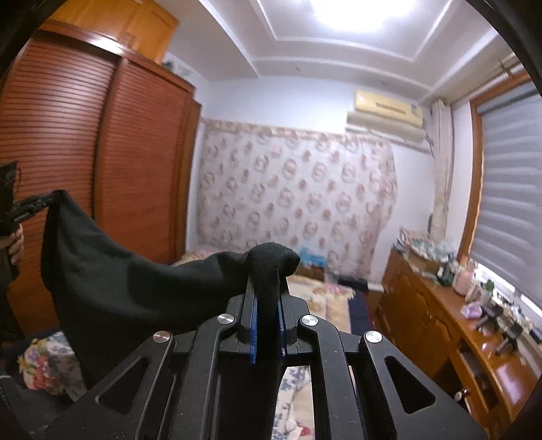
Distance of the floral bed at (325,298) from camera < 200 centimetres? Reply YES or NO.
YES
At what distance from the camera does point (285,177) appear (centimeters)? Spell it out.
two hundred twenty-one centimetres
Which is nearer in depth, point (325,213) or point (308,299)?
point (308,299)
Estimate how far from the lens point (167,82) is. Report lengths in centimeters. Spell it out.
one hundred five centimetres
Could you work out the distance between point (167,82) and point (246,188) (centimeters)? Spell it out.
one hundred forty-seven centimetres
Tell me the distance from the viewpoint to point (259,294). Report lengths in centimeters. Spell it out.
ten centimetres
